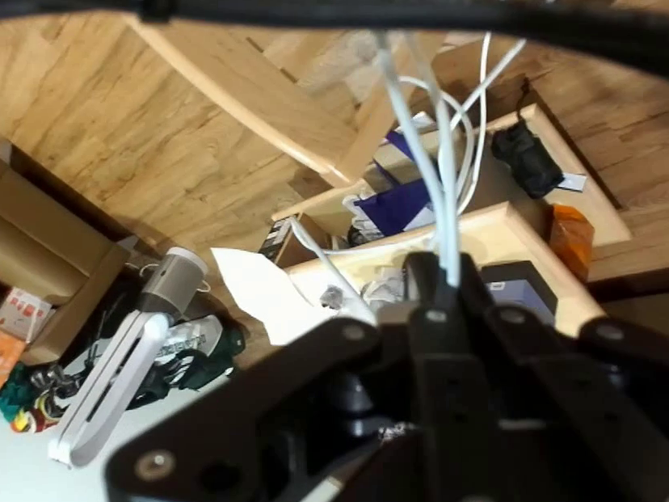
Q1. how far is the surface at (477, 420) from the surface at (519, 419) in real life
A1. It comes to 2.4 cm.

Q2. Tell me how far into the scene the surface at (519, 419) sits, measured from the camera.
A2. I'd say 10.9 cm.

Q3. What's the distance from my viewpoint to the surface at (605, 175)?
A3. Close to 160.4 cm.

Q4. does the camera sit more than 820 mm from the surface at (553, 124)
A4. Yes

